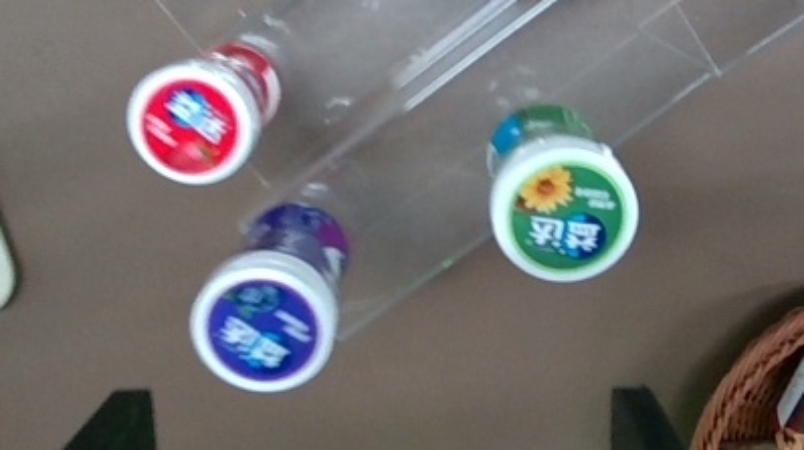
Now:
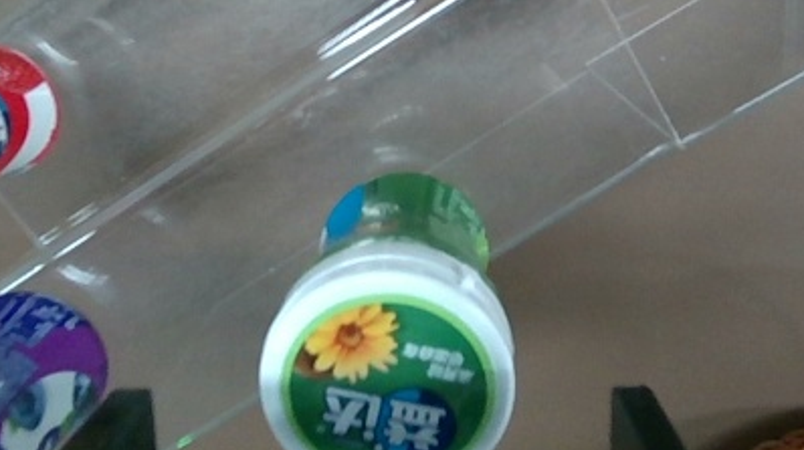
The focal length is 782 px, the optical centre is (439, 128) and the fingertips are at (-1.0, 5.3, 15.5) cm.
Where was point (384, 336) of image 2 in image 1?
[565, 185]
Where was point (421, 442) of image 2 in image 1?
[586, 246]
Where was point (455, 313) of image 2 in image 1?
[603, 169]
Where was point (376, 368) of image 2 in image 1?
[560, 204]
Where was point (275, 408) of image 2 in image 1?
[503, 232]
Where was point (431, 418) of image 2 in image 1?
[592, 231]
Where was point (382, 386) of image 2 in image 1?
[564, 214]
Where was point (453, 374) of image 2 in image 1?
[603, 204]
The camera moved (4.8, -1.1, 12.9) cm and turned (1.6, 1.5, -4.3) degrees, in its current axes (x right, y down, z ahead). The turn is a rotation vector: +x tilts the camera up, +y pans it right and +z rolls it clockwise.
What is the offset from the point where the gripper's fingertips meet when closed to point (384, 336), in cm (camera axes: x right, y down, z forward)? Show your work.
Match in image 1: (565, 185)
Lens distortion: small
Corrected for the turn = (565, 185) rotated by (-1.6, -1.5, 4.3) degrees = (539, 215)
Disparity in x = 539 - 384 = 155 px
Pixels from centre = 539 - 439 = 100 px
Depth = (focal length * move right - pixels from centre * move ahead) / disparity = (782 * 4.8 - 100 * 12.9) / 155 = (3753.6 - 1290) / 155 = 2463.6 / 155 = 15.9 cm
Right of the camera = (x - centre x) * depth / focal length = (384 - 439) * 15.9 / 782 = -1.1 cm
Down from the camera = (y - centre y) * depth / focal length = (336 - 128) * 15.9 / 782 = 4.2 cm
From the fingertips = (right, down, depth) - fingertips = (-1.1, 4.2, 15.9) - (-1.0, 5.3, 15.5) = (-0.1, -1.1, 0.4) cm
Between the fingers? maybe
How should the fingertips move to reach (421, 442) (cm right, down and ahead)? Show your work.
Match in image 1: (586, 246)
Lens distortion: small
Corrected for the turn = (586, 246) rotated by (-1.6, -1.5, 4.3) degrees = (556, 278)
Disparity in y = 278 - 442 = -164 px
Pixels from centre = 278 - 128 = 150 px
Depth = (focal length * move down - pixels from centre * move ahead) / disparity = (782 * (-1.1) - 150 * 12.9) / (-164) = (-860.2 - 1935) / (-164) = -2795.2 / (-164) = 17.0 cm
Right of the camera = (x - centre x) * depth / focal length = (421 - 439) * 17.0 / 782 = -0.4 cm
Down from the camera = (y - centre y) * depth / focal length = (442 - 128) * 17.0 / 782 = 6.8 cm
From the fingertips = (right, down, depth) - fingertips = (-0.4, 6.8, 17.0) - (-1.0, 5.3, 15.5) = (0.6, 1.5, 1.5) cm
Between the fingers? no
